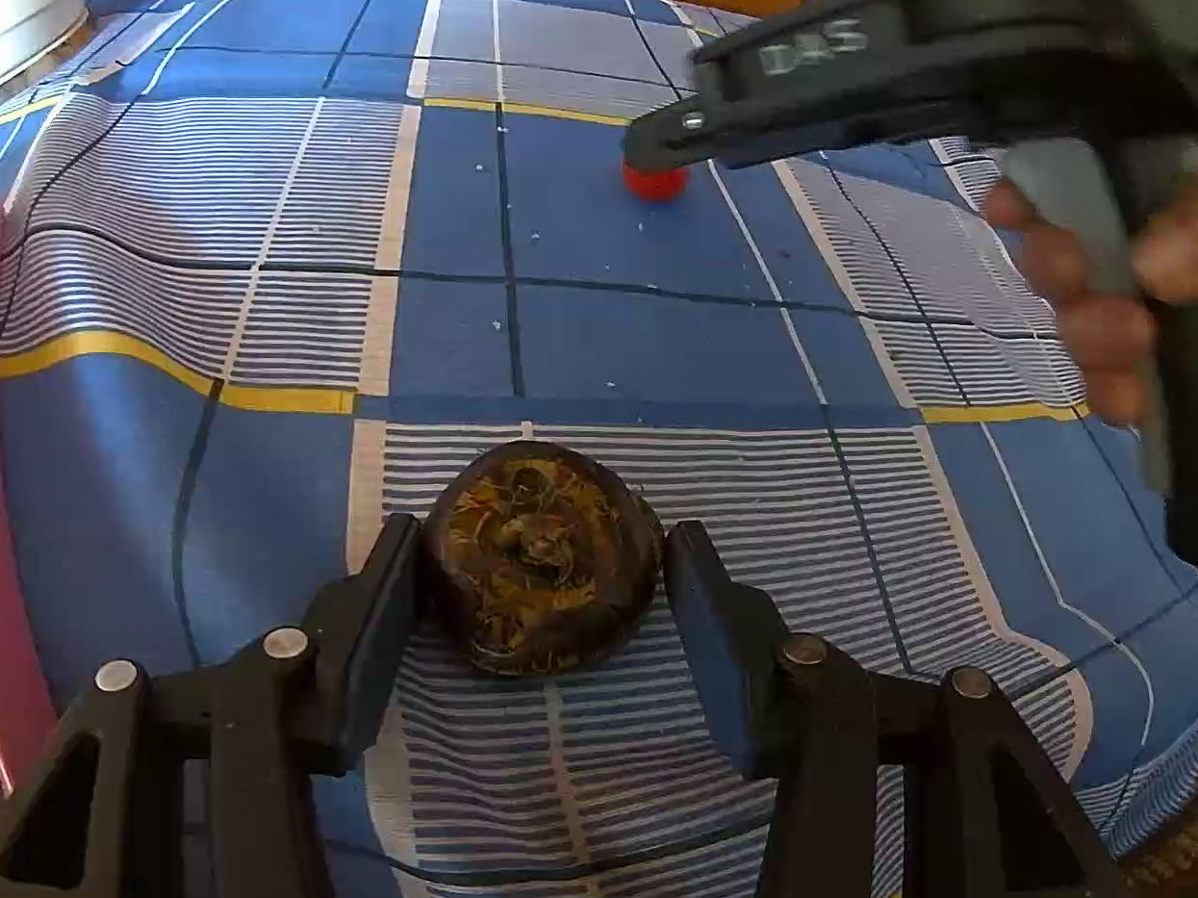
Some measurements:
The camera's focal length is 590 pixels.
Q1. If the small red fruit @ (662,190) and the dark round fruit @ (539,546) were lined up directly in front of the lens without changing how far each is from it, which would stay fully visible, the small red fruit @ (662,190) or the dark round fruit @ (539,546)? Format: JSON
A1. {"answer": "the dark round fruit"}

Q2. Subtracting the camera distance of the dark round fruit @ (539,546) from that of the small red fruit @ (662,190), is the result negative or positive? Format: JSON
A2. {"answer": "positive"}

